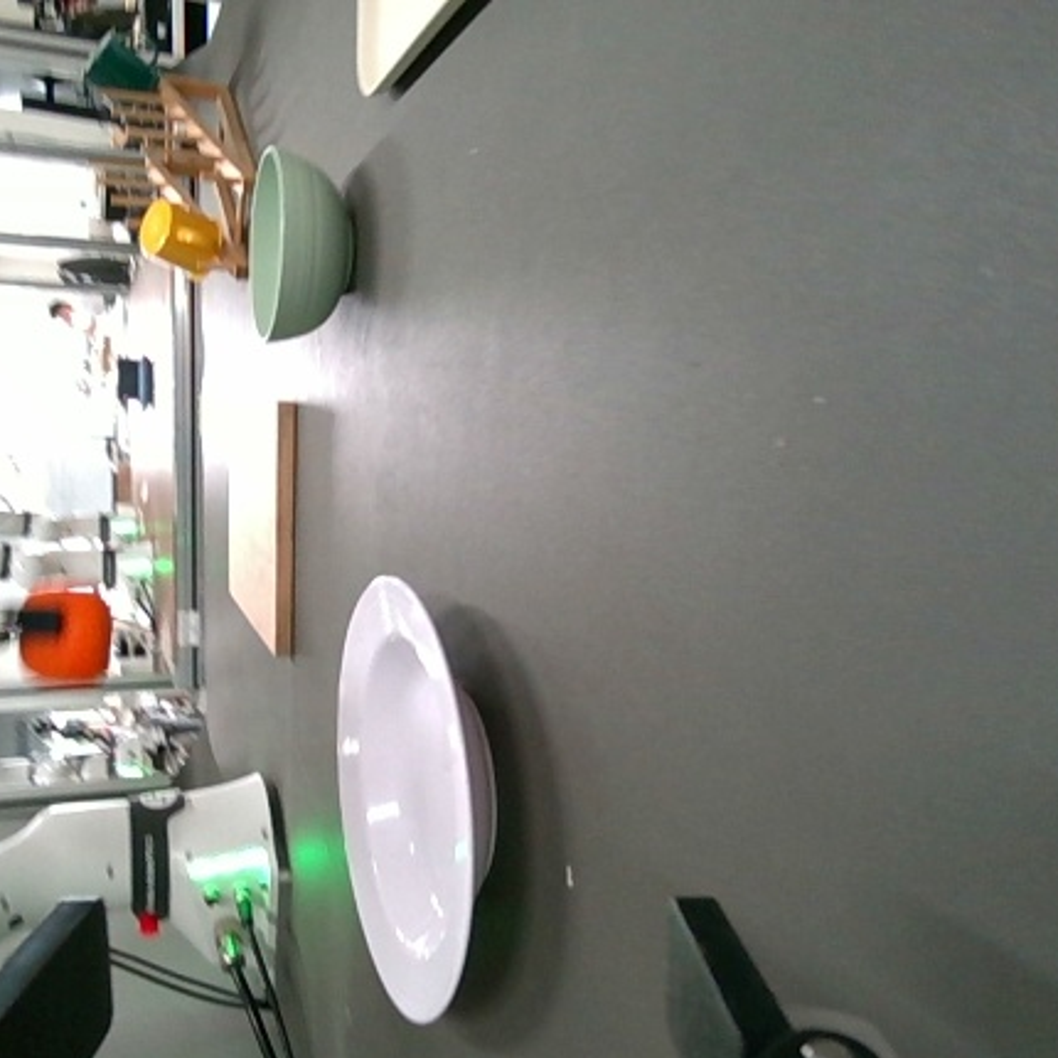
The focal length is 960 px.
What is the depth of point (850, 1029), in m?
0.24
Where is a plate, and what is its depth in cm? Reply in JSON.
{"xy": [417, 793], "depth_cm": 51.4}
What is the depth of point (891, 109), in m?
0.22
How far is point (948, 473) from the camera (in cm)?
20.8
